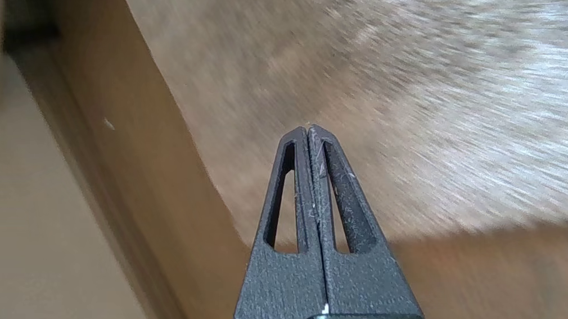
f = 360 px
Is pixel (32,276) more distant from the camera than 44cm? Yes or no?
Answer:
yes
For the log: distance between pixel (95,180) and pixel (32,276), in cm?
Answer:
21.4cm
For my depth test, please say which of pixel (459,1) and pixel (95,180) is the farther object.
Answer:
pixel (95,180)
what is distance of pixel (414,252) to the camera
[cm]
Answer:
32.1cm
